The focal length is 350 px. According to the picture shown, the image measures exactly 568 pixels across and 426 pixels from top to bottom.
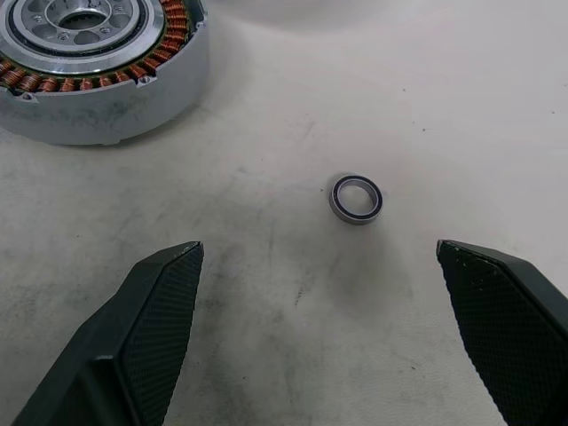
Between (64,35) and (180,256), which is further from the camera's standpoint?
(64,35)

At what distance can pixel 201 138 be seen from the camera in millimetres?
136

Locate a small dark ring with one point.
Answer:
(356, 199)

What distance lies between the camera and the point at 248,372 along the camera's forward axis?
4.09 inches

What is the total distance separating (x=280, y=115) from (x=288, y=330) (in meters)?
0.086

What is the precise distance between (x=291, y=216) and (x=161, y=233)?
0.045m

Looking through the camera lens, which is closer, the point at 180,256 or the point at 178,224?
the point at 180,256

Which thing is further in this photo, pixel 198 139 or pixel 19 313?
pixel 198 139

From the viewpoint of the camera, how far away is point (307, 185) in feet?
0.440

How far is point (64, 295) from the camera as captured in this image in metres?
0.104

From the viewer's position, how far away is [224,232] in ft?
0.399

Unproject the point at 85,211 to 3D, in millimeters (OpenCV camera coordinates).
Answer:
(-65, 0, 117)

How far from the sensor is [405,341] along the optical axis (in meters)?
0.114

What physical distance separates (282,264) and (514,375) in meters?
0.069

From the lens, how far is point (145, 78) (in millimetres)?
115

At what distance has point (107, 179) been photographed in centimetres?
12.3

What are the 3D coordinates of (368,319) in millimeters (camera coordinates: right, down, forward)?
(29, 35, 116)
